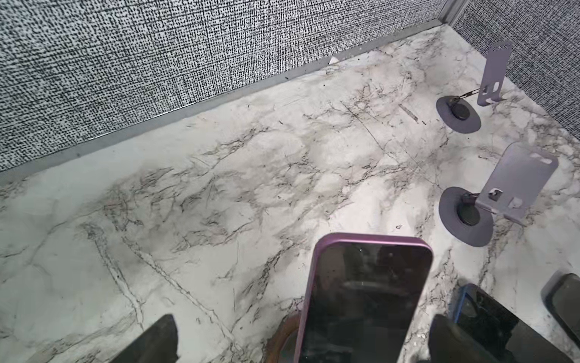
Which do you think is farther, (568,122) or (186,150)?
(568,122)

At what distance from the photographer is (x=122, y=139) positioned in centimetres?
33.1

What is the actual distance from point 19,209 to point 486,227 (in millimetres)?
569

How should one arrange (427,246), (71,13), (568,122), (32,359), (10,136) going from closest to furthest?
(427,246) < (32,359) < (71,13) < (10,136) < (568,122)

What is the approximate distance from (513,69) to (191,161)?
705 millimetres

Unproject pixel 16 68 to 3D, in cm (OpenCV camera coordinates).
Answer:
(-26.7, -10.3, 25.9)

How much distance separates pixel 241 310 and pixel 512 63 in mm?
725

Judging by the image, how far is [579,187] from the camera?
16.22 inches

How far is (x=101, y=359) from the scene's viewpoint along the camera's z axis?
0.234 metres

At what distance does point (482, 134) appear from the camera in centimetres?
43.1

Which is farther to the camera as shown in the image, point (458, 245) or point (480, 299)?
point (458, 245)

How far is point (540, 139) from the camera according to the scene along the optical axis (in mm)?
449

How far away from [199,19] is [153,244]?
0.258 m

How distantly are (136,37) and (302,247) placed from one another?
11.66 inches

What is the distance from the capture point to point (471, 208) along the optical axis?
35.2cm

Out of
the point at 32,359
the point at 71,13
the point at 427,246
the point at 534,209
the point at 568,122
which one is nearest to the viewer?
the point at 427,246

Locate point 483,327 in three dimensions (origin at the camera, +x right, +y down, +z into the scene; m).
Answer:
(0.222, 0.157, 0.283)

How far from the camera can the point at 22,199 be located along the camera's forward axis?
11.13 inches

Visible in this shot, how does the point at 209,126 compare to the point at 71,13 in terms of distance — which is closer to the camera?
the point at 71,13

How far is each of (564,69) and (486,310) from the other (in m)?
0.518

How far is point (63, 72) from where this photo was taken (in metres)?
0.282

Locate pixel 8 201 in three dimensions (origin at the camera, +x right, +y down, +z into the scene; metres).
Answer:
(-0.297, 0.020, 0.280)

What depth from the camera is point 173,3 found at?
0.962ft
